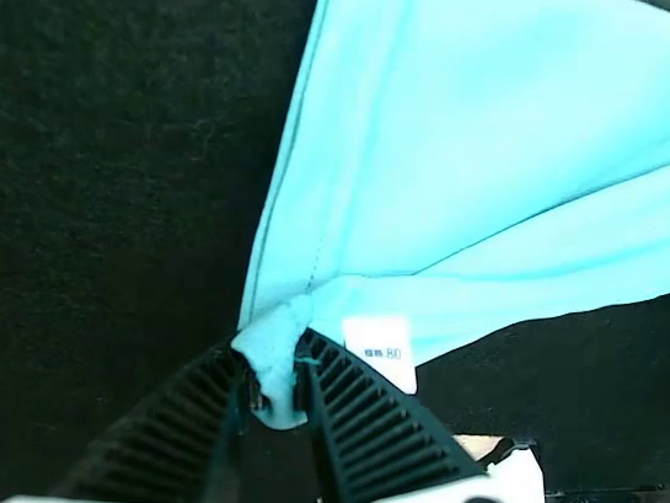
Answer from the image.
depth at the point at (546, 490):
0.30 meters
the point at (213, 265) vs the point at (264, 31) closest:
the point at (264, 31)
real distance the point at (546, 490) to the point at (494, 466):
0.05 meters
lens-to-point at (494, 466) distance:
0.28 meters
